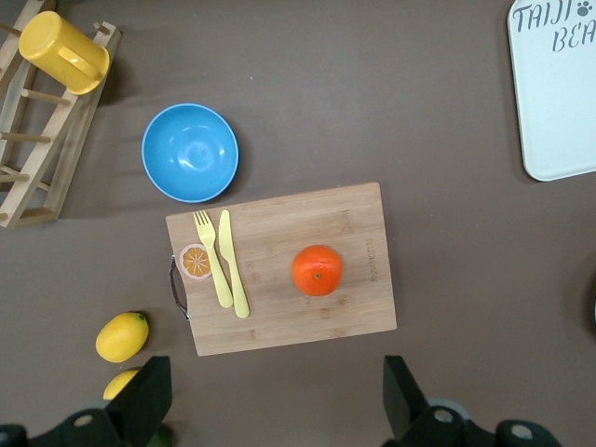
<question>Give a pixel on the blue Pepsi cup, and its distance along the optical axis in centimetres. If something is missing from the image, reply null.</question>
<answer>null</answer>
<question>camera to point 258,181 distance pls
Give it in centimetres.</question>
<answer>roughly 55.3 cm</answer>
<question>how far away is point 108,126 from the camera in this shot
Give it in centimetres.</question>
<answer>roughly 54.3 cm</answer>
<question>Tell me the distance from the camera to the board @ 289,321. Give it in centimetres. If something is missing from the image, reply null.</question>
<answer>roughly 57.7 cm</answer>
